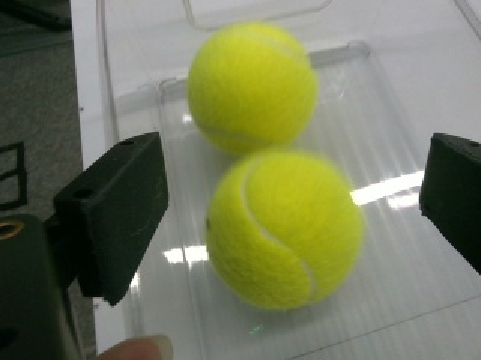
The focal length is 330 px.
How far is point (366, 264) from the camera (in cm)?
17.2
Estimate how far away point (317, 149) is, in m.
0.200
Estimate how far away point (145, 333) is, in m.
0.157
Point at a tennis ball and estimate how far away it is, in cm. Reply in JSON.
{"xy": [253, 80], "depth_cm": 14.2}
